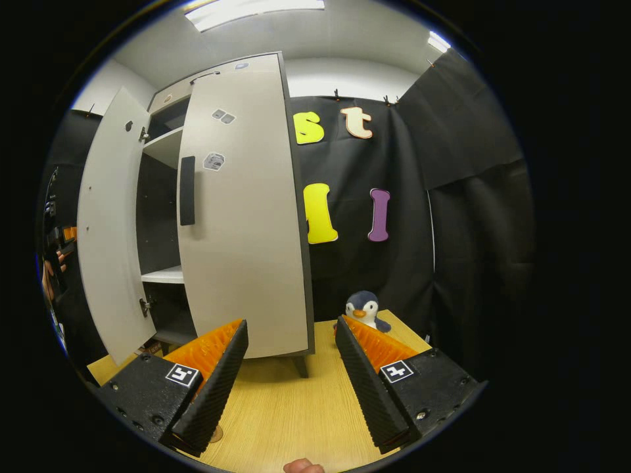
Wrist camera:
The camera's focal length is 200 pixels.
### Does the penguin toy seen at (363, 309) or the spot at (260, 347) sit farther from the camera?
penguin toy seen at (363, 309)

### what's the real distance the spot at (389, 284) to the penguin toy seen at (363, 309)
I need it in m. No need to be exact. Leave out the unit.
0.61

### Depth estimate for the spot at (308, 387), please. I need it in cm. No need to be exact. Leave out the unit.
32

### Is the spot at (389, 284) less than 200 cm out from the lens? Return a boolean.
true

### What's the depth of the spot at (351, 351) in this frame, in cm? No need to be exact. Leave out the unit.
10

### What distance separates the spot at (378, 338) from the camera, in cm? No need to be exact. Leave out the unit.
11

